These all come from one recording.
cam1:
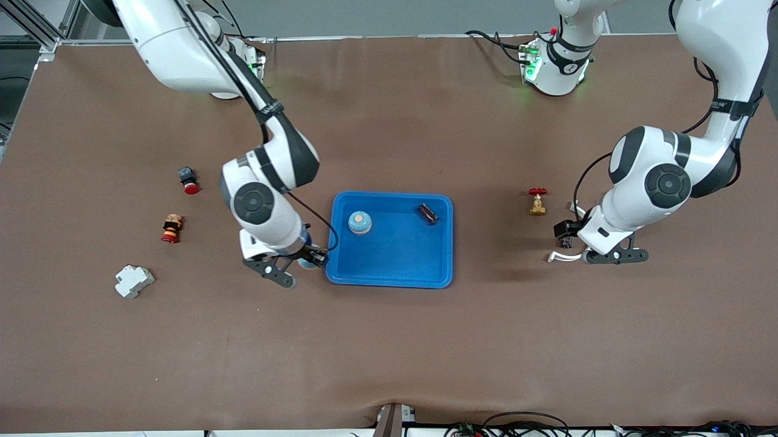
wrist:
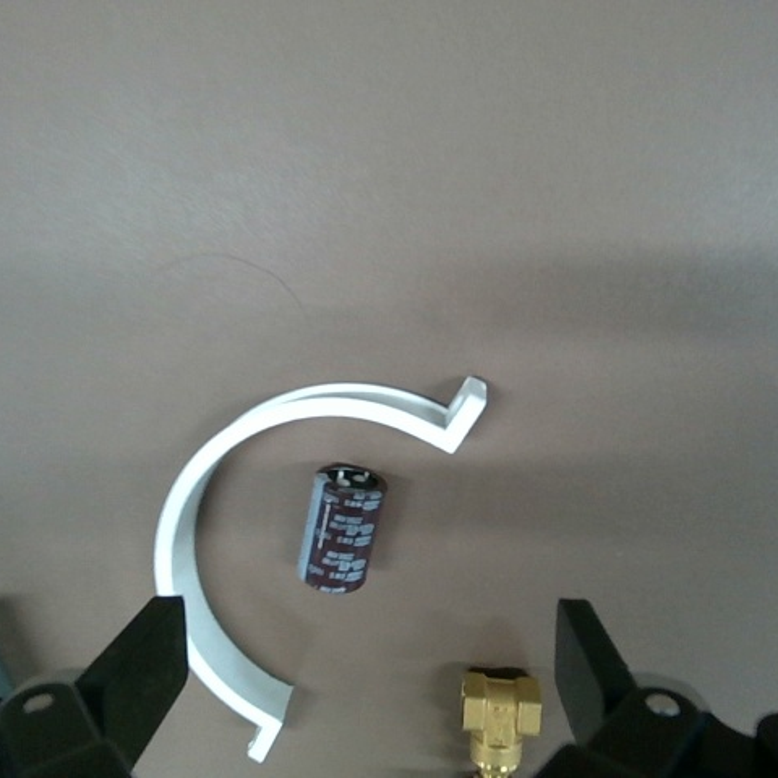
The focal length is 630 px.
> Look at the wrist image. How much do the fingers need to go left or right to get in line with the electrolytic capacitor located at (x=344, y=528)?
Left by 0.016 meters
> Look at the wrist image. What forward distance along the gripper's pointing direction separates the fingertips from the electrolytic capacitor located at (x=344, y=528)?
Approx. 0.086 meters
